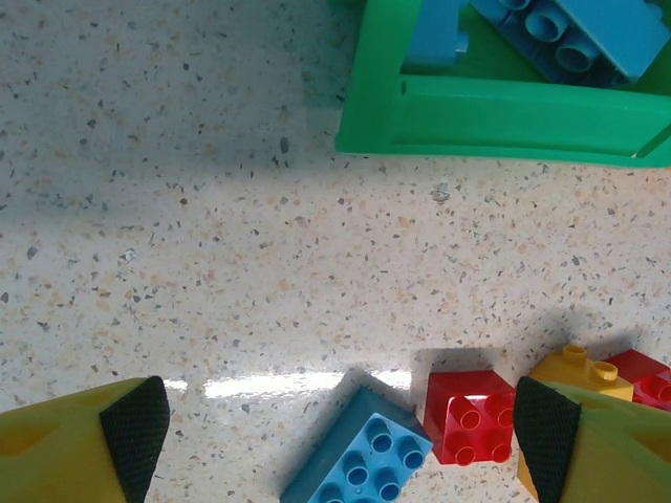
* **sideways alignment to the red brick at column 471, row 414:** 5cm right.
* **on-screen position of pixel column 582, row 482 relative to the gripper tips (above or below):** Below.
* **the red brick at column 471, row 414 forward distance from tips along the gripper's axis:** 5cm.
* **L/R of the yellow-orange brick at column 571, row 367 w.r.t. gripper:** Right.
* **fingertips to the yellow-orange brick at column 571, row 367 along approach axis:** 7cm.
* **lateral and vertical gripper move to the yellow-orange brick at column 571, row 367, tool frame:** 10cm right and 5cm down.
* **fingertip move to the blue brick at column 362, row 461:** 1cm right, 7cm down and 4cm forward.
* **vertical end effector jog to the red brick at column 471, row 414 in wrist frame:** 6cm down.
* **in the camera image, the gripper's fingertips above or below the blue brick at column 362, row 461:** Above.
